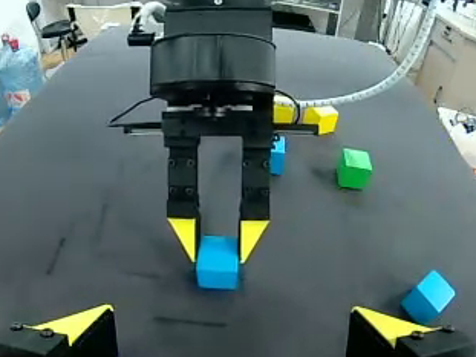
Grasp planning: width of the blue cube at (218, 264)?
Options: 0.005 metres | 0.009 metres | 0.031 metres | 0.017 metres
0.031 metres
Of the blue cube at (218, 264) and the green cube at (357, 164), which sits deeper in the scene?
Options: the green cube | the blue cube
the green cube
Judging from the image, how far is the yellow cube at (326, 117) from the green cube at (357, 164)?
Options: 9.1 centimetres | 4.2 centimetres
9.1 centimetres
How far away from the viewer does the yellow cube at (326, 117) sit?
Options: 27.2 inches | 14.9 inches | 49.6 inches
14.9 inches
